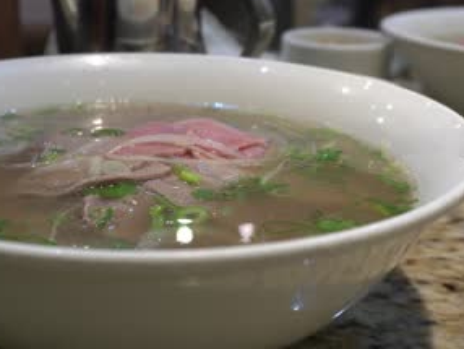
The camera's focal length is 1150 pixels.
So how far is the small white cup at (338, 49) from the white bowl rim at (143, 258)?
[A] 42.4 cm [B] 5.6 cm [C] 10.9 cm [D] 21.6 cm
A
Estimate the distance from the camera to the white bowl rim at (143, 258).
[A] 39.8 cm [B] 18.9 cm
A
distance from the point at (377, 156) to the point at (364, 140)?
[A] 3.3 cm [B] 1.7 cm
B
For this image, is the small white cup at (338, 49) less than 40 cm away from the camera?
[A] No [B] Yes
A
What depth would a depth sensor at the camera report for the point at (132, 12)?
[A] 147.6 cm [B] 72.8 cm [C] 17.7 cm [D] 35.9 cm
B
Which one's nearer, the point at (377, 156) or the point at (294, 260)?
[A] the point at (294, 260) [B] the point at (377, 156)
A
